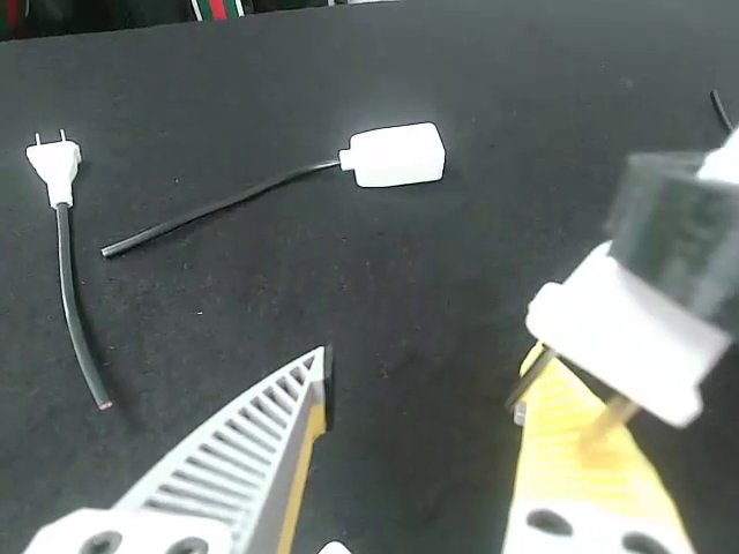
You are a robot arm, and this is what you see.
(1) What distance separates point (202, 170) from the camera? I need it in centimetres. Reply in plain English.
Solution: Looking through the camera, point (202, 170) is about 28.9 centimetres away.
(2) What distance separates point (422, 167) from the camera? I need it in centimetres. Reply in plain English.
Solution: Looking through the camera, point (422, 167) is about 28.5 centimetres away.
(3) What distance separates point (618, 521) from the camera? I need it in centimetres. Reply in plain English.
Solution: Looking through the camera, point (618, 521) is about 7.4 centimetres away.
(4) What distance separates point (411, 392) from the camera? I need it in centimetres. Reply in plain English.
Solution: Looking through the camera, point (411, 392) is about 20.9 centimetres away.
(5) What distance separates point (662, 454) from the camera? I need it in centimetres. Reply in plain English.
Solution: Looking through the camera, point (662, 454) is about 19.7 centimetres away.
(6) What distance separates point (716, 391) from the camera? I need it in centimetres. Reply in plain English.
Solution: Looking through the camera, point (716, 391) is about 21.6 centimetres away.
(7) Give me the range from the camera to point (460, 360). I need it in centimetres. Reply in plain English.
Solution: Point (460, 360) lies at roughly 22.0 centimetres from the camera.
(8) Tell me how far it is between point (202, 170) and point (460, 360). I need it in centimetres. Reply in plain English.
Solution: distance from point (202, 170) to point (460, 360) is roughly 17.5 centimetres
